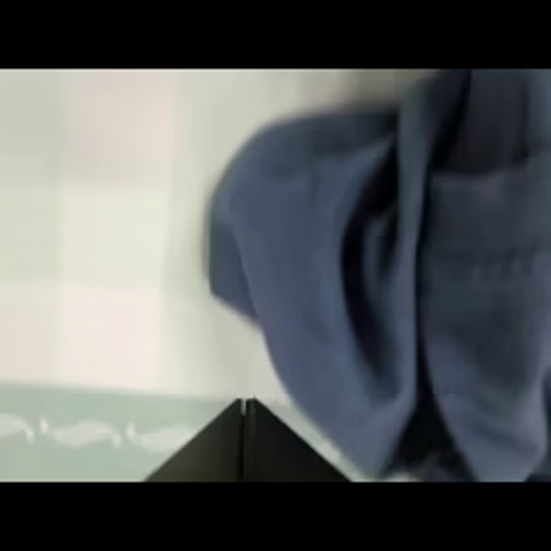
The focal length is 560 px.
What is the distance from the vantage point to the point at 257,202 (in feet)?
0.721

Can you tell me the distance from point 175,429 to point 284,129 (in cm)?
14.0

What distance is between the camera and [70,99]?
0.221m

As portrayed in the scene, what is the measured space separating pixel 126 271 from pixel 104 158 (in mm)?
47

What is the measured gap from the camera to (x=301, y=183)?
215 mm

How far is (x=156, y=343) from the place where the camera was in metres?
0.250

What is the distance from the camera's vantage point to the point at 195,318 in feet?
0.816

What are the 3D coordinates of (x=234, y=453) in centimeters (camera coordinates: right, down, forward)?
(-0.1, 4.0, 15.1)

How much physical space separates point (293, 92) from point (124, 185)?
7.8cm

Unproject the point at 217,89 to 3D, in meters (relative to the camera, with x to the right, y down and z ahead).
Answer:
(-0.009, -0.086, 0.224)

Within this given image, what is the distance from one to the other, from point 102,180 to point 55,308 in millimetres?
59

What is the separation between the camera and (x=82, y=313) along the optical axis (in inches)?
9.65

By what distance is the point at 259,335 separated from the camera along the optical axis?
0.253 meters

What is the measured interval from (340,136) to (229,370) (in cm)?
11.1

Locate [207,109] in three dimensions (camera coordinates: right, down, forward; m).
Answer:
(-0.013, -0.079, 0.226)

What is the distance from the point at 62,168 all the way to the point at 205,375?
0.351 feet

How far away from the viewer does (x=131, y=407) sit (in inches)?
10.08

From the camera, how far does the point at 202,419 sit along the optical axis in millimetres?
259
